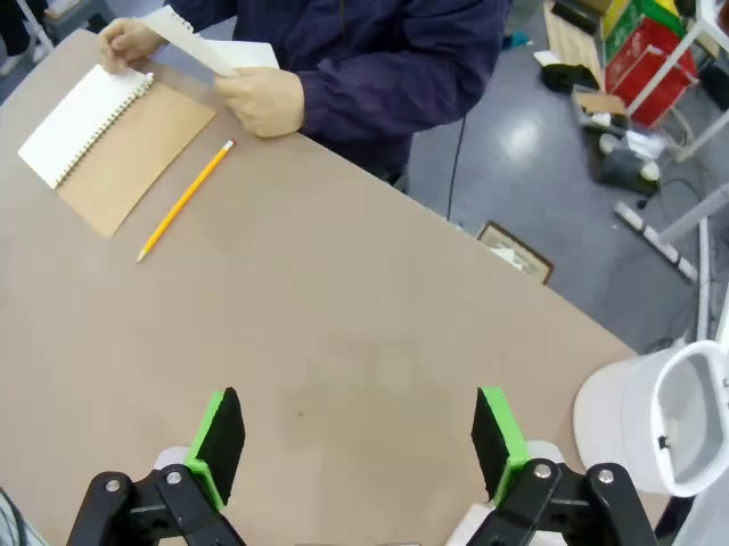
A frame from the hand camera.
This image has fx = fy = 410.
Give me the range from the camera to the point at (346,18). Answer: 0.443 m from the camera.
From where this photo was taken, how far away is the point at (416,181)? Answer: I'd say 1.446 m.
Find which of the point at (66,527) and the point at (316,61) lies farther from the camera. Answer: the point at (316,61)
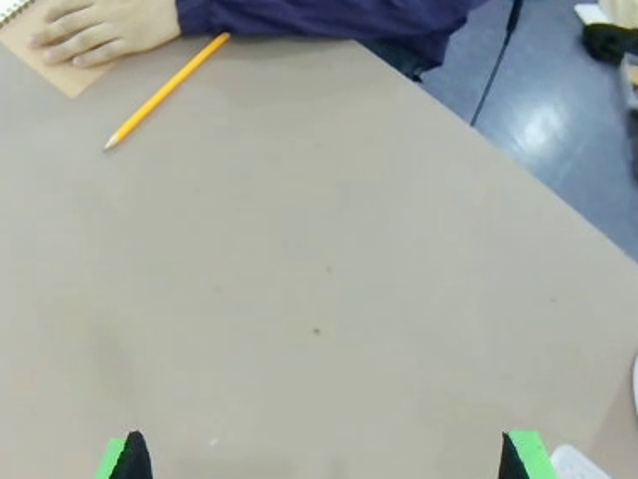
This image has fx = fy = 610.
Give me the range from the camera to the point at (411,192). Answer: 0.530 m from the camera.
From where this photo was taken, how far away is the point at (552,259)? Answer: I'd say 0.526 m.
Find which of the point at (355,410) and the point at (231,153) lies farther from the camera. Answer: the point at (231,153)
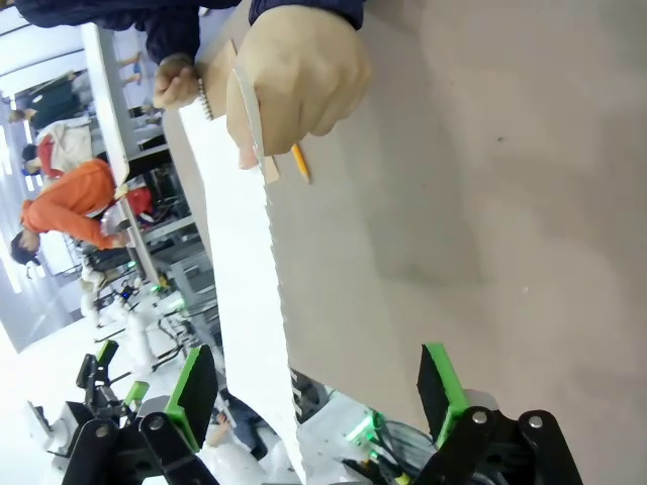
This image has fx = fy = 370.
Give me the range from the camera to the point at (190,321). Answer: 2.291 m from the camera.
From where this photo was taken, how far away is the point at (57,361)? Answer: I'd say 3.167 m.
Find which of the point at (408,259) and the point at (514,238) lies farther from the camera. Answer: the point at (408,259)
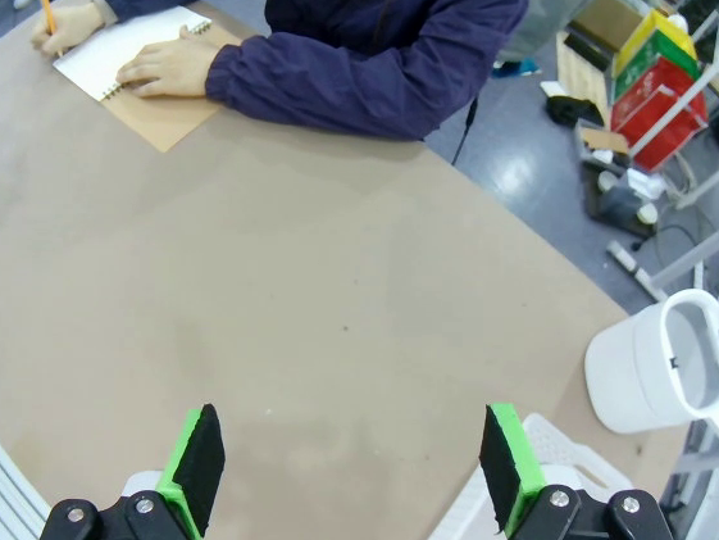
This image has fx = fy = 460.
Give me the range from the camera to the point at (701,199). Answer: 1.995 m from the camera.
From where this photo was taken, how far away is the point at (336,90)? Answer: I'd say 0.504 m.
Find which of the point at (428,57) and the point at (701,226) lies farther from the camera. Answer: the point at (701,226)
